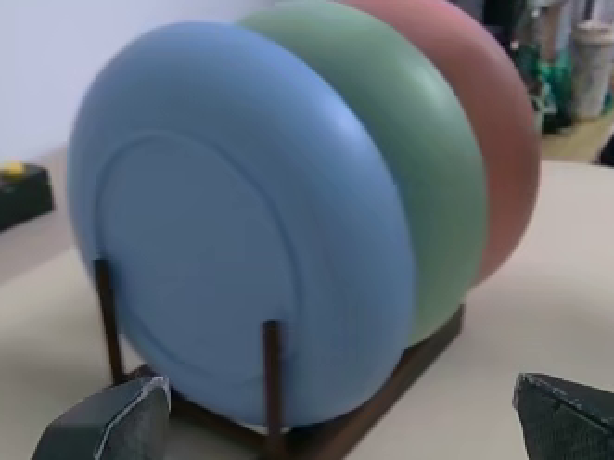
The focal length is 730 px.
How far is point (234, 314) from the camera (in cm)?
29.4
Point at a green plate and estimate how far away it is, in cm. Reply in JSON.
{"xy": [388, 82], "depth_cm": 28.4}
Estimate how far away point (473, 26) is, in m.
0.333
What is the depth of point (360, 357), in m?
0.281
